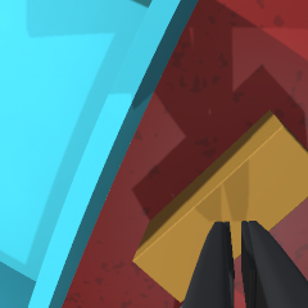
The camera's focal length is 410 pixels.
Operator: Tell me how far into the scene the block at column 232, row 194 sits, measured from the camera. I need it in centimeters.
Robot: I'd estimate 13.6cm.
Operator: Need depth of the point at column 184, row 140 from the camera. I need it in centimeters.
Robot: About 17.3cm.
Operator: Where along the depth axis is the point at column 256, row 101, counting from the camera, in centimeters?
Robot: 16.4cm from the camera.
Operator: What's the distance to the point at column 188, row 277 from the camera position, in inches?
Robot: Around 5.8in.
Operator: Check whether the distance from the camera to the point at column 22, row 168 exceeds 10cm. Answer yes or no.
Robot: yes
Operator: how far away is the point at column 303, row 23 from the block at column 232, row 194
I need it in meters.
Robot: It comes to 0.076m.
